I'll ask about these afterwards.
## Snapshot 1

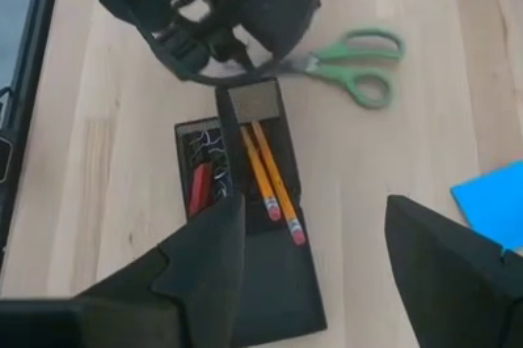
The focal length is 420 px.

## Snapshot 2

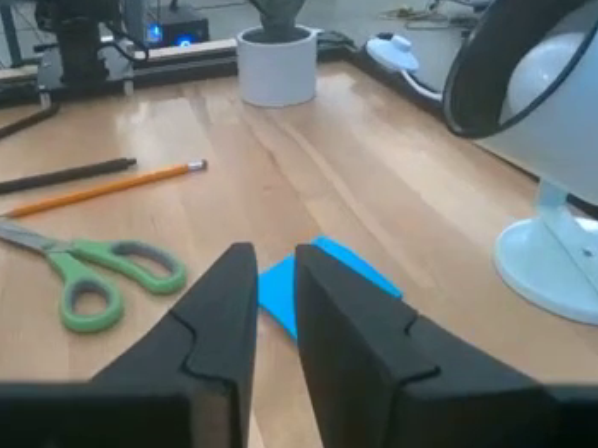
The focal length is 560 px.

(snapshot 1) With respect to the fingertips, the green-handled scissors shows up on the right side of the frame.
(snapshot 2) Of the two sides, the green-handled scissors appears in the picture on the left.
